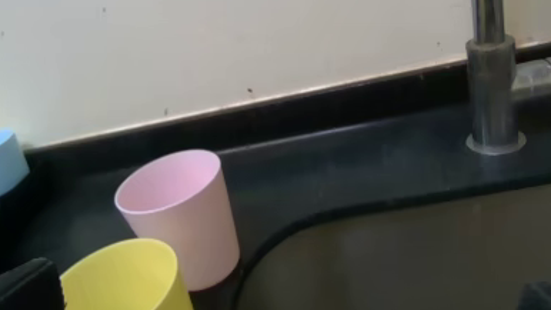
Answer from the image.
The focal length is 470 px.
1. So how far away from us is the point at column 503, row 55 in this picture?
34.9 cm
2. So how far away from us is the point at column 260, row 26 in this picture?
46.2 cm
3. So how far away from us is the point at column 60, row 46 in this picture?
49.0 cm
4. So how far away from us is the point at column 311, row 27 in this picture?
45.8 cm
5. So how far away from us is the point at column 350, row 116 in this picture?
48.1 cm
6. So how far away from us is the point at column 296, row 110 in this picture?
48.5 cm
